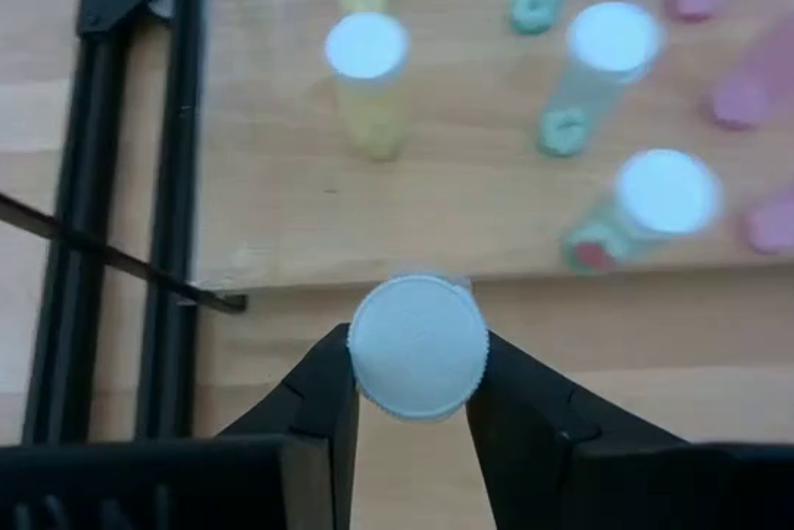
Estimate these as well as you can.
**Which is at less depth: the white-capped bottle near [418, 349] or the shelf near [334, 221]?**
the white-capped bottle

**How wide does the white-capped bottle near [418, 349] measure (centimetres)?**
2.6 centimetres

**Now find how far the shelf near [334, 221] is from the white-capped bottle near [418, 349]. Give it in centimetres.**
13.1 centimetres

